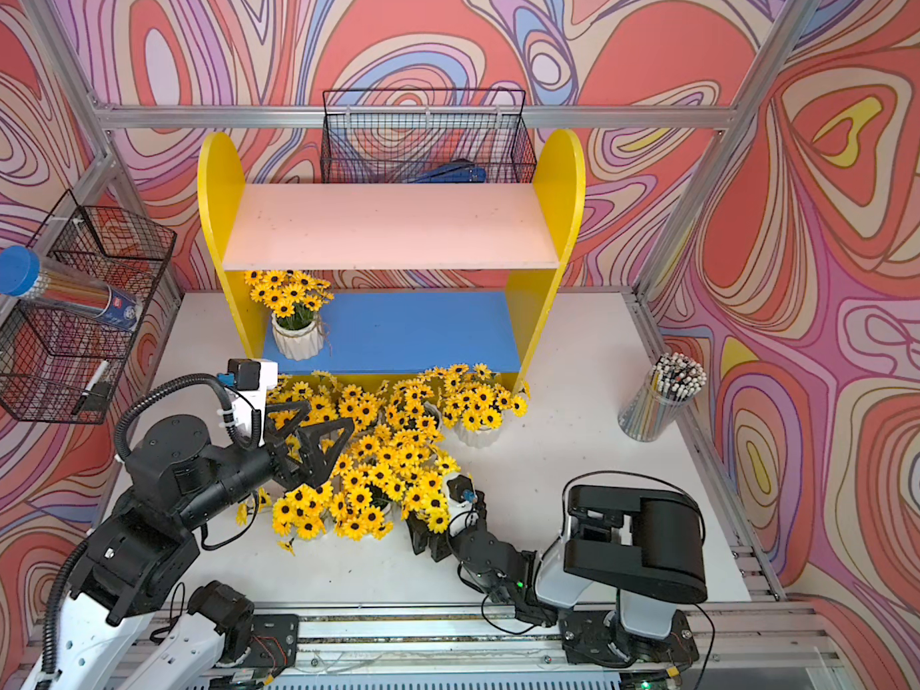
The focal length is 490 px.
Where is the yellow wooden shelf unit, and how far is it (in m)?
(529, 229), 0.744 m
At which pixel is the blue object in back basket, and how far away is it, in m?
(463, 172), 0.902 m
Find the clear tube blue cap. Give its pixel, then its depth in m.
(18, 272), 0.639 m
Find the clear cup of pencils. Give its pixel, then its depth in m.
(671, 383), 0.838 m
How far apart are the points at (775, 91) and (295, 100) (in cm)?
85.1
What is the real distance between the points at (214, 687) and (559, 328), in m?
0.965
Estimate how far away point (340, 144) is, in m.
0.979
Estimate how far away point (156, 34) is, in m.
0.819
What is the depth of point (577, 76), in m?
0.889
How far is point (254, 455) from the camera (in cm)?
52.7
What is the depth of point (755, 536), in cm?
89.4
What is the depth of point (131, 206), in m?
1.029
